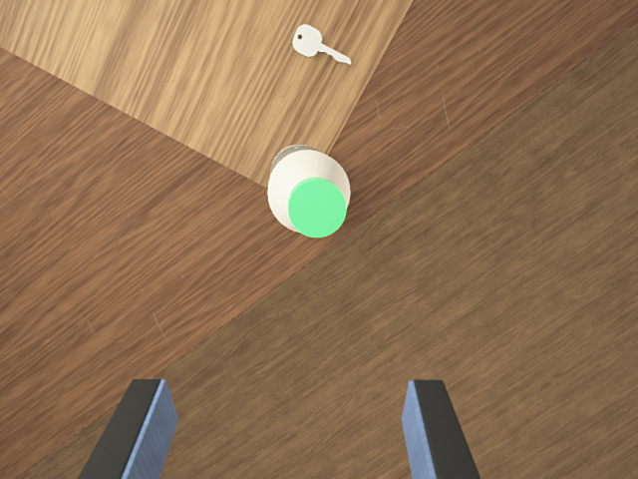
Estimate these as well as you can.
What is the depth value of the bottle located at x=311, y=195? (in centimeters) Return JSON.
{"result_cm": 19.7}
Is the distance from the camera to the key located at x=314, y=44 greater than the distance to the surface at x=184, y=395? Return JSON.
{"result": false}
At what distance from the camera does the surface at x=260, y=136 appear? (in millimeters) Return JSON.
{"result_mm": 347}
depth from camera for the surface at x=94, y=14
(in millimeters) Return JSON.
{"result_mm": 309}
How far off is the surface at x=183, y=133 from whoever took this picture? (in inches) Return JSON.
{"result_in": 13.4}
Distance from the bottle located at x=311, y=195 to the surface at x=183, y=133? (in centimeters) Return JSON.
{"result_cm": 19.6}
